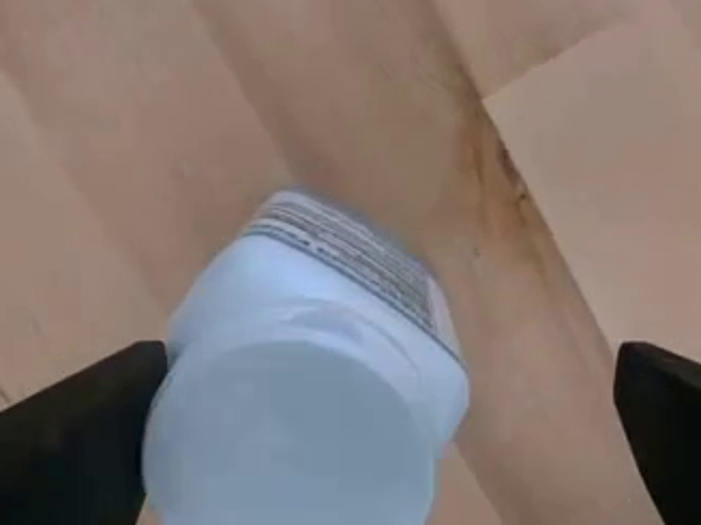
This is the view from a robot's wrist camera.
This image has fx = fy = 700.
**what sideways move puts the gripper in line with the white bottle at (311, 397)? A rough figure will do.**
left 13 mm

